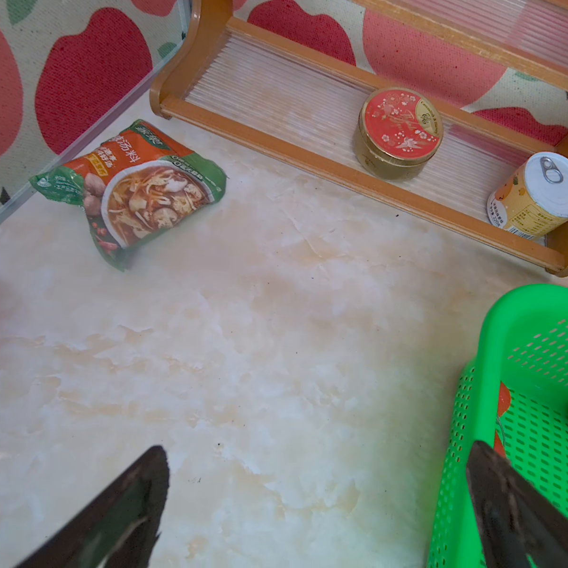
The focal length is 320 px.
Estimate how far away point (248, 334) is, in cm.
28.4
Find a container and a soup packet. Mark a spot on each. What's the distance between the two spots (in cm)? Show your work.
Container: at (399, 121), depth: about 36.3 cm
Soup packet: at (144, 180), depth: about 30.5 cm
Gap in the image plane: about 27.3 cm
Depth gap = 36.3 - 30.5 = 5.8 cm
Total distance = sqrt(gap in the image plane^2 + depth gap^2) = sqrt(27.3^2 + 5.8^2) = 27.9 cm
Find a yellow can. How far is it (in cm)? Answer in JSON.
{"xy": [544, 196], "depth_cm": 32.9}
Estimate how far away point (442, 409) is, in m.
0.287
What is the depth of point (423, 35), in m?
0.398
